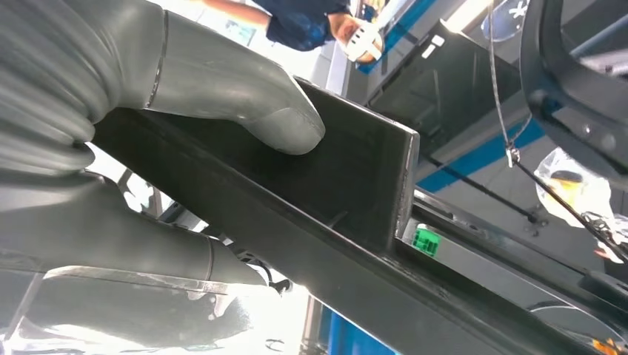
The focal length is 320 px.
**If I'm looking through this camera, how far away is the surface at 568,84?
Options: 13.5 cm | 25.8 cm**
25.8 cm

